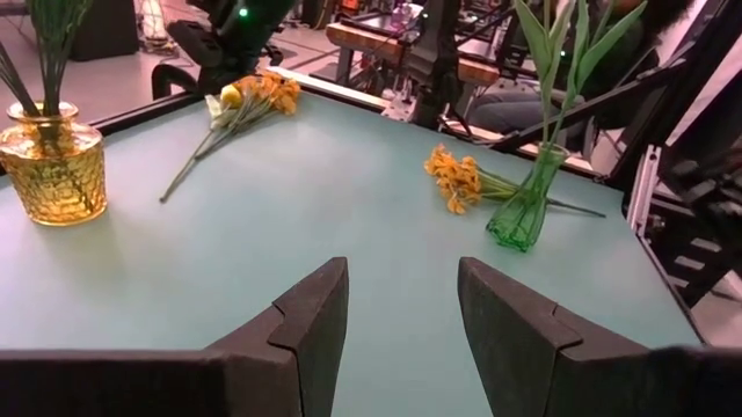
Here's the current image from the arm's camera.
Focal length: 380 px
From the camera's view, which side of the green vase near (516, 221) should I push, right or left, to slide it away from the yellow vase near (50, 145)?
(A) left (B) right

(A)

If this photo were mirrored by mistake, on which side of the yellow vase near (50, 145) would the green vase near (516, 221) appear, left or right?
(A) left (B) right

(A)

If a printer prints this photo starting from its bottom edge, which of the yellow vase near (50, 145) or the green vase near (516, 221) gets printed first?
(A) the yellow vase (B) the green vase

(B)

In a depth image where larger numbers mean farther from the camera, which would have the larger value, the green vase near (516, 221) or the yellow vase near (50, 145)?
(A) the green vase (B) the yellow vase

(A)

